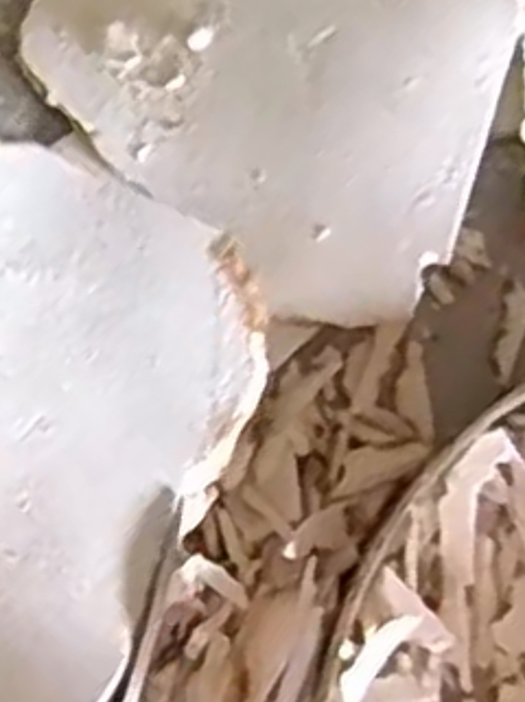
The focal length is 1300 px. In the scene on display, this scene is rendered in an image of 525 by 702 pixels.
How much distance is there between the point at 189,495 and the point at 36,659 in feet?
0.178

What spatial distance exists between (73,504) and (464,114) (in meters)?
0.197

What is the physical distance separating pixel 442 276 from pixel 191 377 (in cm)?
16.3

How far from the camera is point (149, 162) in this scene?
1.460 feet

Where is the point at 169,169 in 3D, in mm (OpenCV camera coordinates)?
(-32, -62, 444)

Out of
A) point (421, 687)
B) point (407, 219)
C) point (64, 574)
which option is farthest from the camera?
point (407, 219)

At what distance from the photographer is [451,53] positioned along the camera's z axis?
0.436m

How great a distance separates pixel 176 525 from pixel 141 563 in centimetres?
1.2

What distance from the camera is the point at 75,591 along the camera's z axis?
1.015ft

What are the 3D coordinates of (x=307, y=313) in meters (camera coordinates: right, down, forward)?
(0.014, -0.012, 0.425)

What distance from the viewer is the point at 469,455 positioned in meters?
0.407

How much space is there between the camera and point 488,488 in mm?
405

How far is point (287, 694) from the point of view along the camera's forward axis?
377 millimetres

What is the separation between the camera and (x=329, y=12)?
44.5cm

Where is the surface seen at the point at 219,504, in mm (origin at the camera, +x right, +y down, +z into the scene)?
(-13, 47, 405)

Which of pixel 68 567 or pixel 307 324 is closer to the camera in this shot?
pixel 68 567

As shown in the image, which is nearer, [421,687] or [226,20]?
[421,687]

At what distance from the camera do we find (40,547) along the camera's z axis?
12.34 inches

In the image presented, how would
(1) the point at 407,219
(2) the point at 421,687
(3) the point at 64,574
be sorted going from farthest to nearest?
(1) the point at 407,219 > (2) the point at 421,687 > (3) the point at 64,574

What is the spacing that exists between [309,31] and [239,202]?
2.56 inches

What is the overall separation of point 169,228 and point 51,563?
8.8 centimetres

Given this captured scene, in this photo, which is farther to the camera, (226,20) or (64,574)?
(226,20)

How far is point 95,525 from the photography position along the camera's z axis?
316 mm
